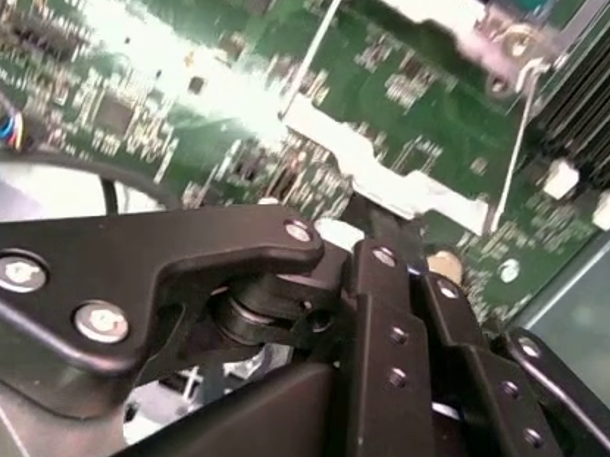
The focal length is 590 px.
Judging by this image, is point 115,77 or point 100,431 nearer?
point 100,431

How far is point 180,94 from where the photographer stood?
0.626 feet

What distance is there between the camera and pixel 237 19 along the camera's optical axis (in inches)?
7.02

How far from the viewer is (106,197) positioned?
0.696ft

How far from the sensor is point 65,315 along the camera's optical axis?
69 mm

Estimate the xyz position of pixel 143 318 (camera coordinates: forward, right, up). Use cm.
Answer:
(7.5, -2.1, -1.1)

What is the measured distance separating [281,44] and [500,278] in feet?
0.373

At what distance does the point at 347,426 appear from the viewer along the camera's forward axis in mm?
70

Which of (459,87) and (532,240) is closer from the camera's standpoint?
(459,87)

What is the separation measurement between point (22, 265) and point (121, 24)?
12.9 centimetres

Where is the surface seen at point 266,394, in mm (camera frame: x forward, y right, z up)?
(78, -5, -22)

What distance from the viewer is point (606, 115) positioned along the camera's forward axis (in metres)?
0.179

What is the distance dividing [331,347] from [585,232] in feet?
0.453

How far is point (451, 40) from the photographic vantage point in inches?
6.90

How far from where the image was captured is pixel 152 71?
0.188m

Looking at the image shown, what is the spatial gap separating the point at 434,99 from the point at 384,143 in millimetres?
21

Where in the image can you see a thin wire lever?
[318,43]

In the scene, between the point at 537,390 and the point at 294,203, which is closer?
the point at 537,390
